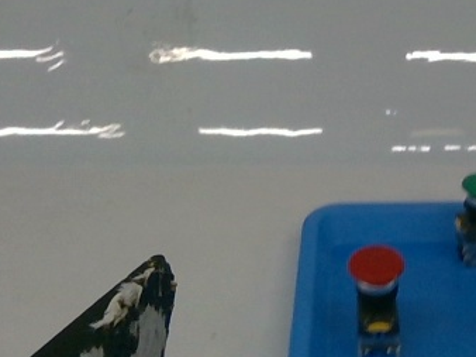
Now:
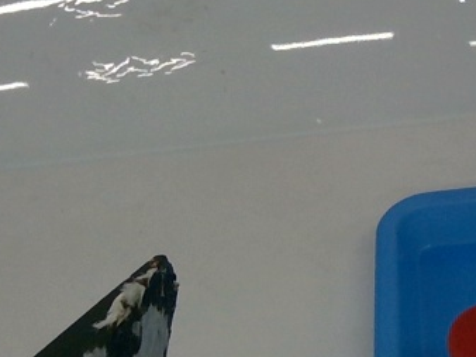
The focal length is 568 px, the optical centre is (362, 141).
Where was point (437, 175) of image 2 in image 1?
[351, 202]
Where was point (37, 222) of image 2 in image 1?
[15, 207]
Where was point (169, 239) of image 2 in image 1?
[133, 228]
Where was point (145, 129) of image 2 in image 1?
[116, 148]
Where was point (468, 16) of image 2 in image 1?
[386, 92]
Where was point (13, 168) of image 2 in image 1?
out of view
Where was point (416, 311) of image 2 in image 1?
[326, 277]
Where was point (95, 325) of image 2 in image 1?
on the gripper
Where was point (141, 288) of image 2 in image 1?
on the gripper
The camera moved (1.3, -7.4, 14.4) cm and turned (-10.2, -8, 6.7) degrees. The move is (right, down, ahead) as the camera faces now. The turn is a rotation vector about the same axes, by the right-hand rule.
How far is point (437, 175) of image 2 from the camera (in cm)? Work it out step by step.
Match in image 1: (351, 202)
Lens distortion: small
Without the rotation = (351, 202) rotated by (10.2, 8, -6.7) degrees = (432, 97)
Parallax in y = 97 − 175 = -78 px
Pixels from centre = 97 − 141 = -44 px
Depth = (focal length × move down − pixels from centre × move ahead) / parallax = (568 × (-7.4) − (-44) × 14.4) / (-78) = (-4203.2 − (-633.6)) / (-78) = -3569.6 / (-78) = 45.8 cm
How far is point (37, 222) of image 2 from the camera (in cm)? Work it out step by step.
Match in image 1: (15, 207)
Lens distortion: small
Without the rotation = (15, 207) rotated by (10.2, 8, -6.7) degrees = (122, 137)
Parallax in x = 122 − 37 = 85 px
Pixels from centre = 122 − 362 = -240 px
Depth = (focal length × move right − pixels from centre × move ahead) / parallax = (568 × 1.3 − (-240) × 14.4) / 85 = (738.4 − (-3456)) / 85 = 4194.4 / 85 = 49.3 cm
